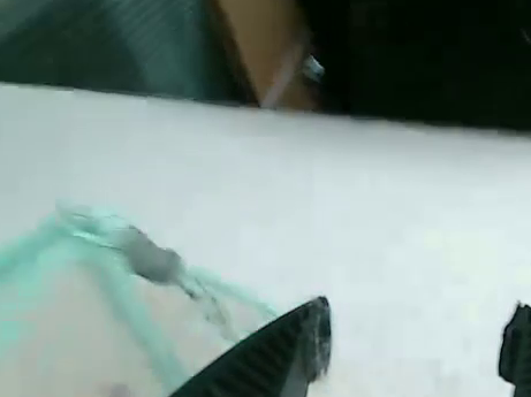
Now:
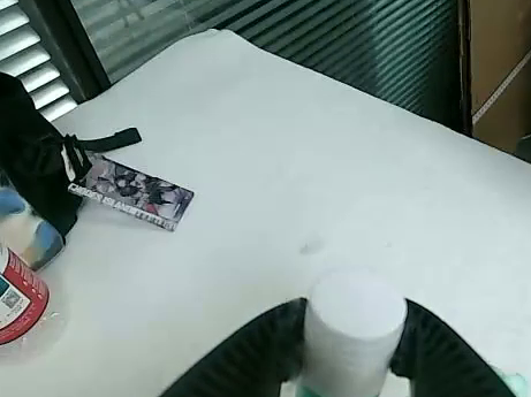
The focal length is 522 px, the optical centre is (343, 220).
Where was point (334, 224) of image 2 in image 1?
[113, 225]
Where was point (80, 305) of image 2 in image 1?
out of view
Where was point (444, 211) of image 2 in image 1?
[221, 178]
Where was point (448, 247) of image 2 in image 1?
[232, 209]
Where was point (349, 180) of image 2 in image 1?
[120, 178]
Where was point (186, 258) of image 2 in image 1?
out of view
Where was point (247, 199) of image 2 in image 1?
[10, 230]
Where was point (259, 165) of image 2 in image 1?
[18, 193]
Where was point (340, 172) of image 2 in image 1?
[109, 174]
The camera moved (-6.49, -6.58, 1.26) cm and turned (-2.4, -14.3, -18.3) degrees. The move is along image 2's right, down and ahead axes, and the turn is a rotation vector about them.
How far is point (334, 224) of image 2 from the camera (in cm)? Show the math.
Same point in image 1: (113, 225)
Lens distortion: small
With the camera's turn undone = (113, 225) rotated by (2.4, 14.3, 18.3) degrees = (266, 156)
Shift in x = 266 - 334 = -68 px
Pixels from centre = 266 - 343 = -77 px
Depth = (focal length × move right - pixels from centre × move ahead) / shift = (522 × (-6.49) - (-77) × 1.26) / (-68) = (-3387.78 - (-97.02)) / (-68) = -3290.76 / (-68) = 48.4 cm
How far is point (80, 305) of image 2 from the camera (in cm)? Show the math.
Same point in image 1: out of view, so can't triangulate
Depth ≈ 44.9 cm
